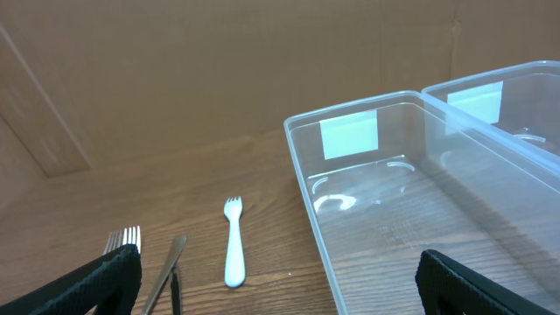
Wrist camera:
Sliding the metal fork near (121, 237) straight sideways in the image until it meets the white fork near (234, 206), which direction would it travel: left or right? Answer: right
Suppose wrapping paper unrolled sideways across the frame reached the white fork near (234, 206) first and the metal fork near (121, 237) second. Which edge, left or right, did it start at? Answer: right
